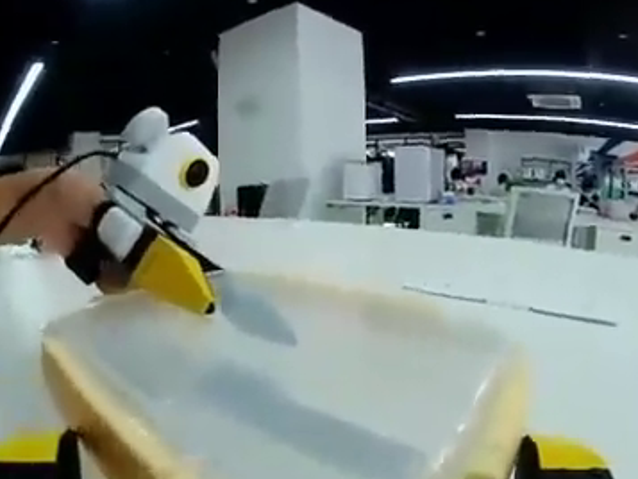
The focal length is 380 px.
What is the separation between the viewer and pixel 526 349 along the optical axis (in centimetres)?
29.8

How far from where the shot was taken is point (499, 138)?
5.59 m

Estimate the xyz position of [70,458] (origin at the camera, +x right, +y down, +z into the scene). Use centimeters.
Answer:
(-6.6, 5.7, 7.2)

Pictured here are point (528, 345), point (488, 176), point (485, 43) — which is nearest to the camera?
point (528, 345)

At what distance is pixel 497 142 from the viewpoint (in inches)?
221.00

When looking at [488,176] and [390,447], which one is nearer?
[390,447]

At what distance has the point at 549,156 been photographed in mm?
5190

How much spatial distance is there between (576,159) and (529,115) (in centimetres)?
103.6

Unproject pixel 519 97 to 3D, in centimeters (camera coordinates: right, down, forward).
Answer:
(312.5, -227.7, 501.0)

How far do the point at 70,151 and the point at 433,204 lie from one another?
18.388ft

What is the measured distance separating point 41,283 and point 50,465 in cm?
64.8

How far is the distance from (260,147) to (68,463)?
3.43m

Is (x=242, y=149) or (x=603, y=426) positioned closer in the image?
(x=603, y=426)

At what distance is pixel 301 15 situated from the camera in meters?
3.00

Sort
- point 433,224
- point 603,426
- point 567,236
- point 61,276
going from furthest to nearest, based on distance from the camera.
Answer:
1. point 433,224
2. point 567,236
3. point 61,276
4. point 603,426

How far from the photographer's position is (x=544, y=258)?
70.8 centimetres

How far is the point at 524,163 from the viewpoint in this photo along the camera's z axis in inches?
213.46

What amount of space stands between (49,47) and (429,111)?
5.35 meters

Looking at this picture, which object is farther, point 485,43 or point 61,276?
point 485,43

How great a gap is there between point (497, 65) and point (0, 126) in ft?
23.22

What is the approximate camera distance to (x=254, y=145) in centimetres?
338.9

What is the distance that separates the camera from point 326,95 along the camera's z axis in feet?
10.82

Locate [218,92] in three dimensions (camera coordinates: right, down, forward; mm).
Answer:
(-1011, -1555, 3622)
